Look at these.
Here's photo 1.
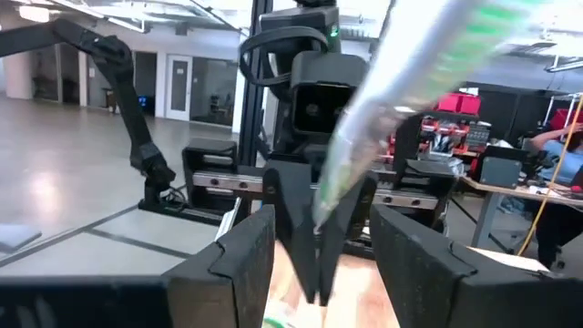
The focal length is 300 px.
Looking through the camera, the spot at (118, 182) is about 3.12 metres away.
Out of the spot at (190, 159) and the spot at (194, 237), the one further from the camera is the spot at (194, 237).
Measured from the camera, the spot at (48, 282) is 0.03 metres away.
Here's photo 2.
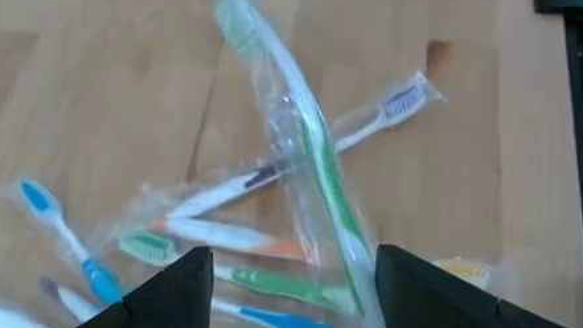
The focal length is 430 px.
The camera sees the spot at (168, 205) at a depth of 0.25 metres.
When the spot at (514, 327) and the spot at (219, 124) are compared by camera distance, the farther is the spot at (219, 124).
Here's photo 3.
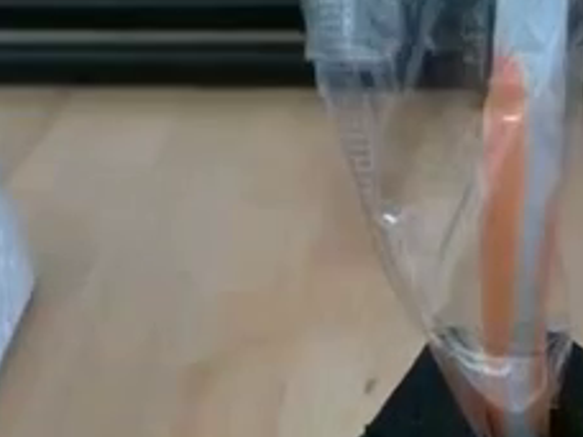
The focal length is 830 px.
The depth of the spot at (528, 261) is 0.08 metres.
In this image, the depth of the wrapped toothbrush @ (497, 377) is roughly 0.08 metres.
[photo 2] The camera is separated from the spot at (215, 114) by 0.28 metres.
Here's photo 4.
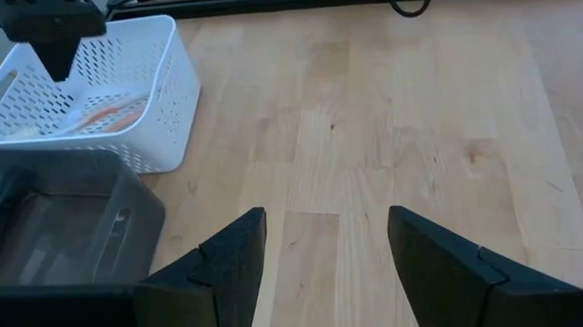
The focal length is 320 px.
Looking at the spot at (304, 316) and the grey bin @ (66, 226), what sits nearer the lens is the spot at (304, 316).
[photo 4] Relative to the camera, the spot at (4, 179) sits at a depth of 0.33 metres.
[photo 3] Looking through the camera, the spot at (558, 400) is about 0.08 metres away.
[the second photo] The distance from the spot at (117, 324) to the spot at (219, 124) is 0.22 metres.
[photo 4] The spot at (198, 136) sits 0.35 metres from the camera.
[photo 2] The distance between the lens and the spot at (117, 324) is 0.06 metres.
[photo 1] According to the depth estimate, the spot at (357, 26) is 4.14 metres from the camera.
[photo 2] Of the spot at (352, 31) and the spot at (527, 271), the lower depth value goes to the spot at (527, 271).
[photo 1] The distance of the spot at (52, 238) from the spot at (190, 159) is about 2.38 metres.
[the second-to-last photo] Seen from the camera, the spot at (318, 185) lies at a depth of 0.42 metres.
